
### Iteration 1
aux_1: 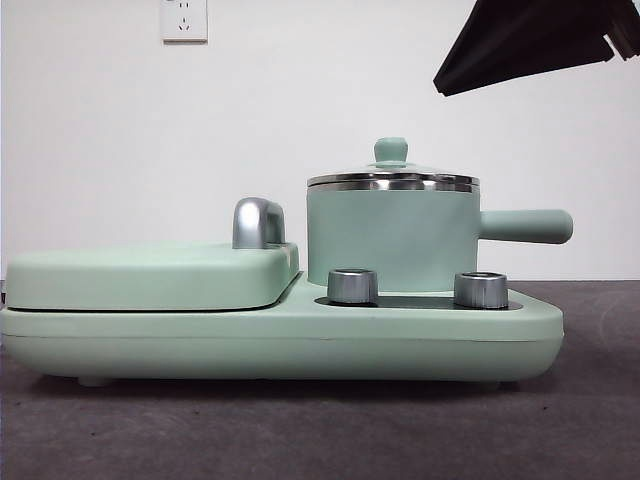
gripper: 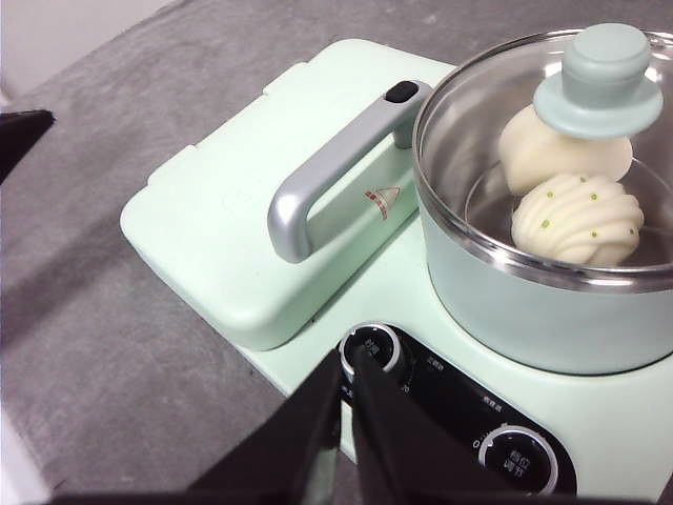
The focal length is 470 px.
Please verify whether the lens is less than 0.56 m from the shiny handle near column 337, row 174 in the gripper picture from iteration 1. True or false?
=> true
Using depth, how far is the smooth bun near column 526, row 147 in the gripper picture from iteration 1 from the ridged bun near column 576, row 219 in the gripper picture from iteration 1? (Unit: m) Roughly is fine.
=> approximately 0.05 m

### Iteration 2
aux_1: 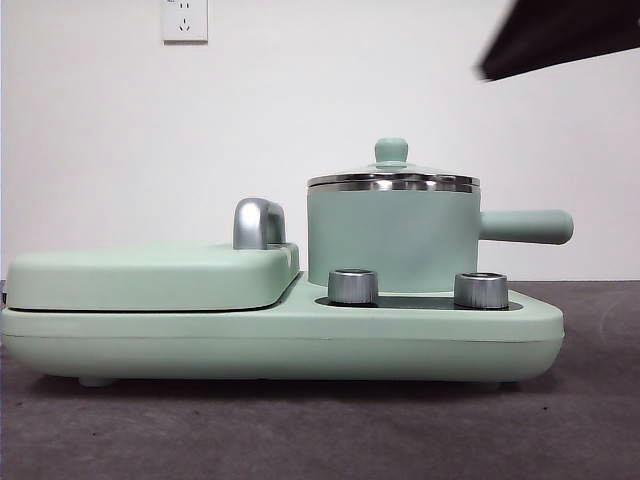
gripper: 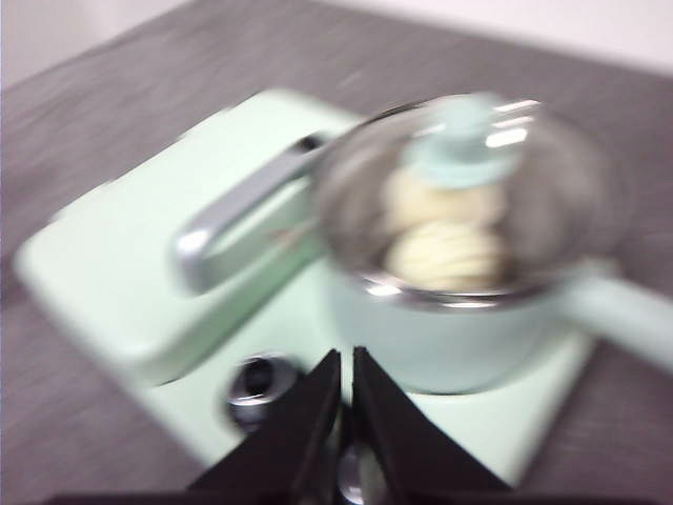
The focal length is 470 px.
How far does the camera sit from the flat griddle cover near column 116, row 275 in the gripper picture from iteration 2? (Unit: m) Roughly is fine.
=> approximately 0.31 m
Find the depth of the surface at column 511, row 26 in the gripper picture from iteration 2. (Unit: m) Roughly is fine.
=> approximately 0.65 m
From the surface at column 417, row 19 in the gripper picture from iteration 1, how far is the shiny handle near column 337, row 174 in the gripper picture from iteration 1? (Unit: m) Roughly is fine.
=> approximately 0.40 m
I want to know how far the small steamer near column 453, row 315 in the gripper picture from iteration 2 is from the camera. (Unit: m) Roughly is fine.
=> approximately 0.21 m
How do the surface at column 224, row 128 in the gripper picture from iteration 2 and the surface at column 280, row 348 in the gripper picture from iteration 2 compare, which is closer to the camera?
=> the surface at column 280, row 348 in the gripper picture from iteration 2
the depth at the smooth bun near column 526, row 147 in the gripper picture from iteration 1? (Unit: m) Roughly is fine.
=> approximately 0.25 m
